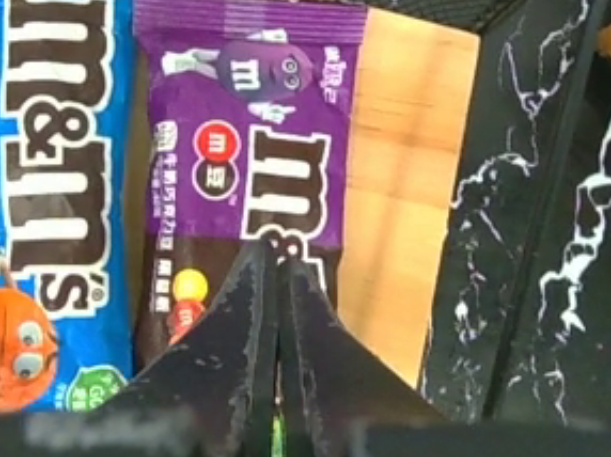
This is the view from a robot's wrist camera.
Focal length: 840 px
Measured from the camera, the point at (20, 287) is 20.4 centimetres away.
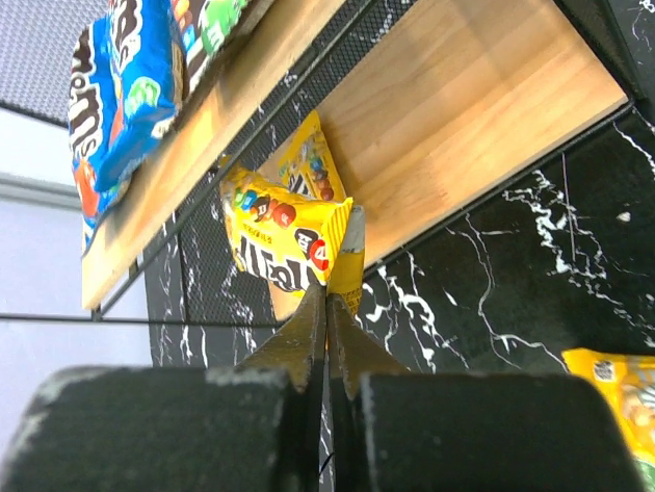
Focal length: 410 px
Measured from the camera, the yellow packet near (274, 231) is 15.4 centimetres away.
